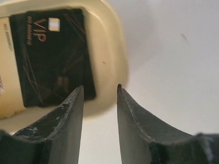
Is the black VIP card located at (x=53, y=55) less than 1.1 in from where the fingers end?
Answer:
no
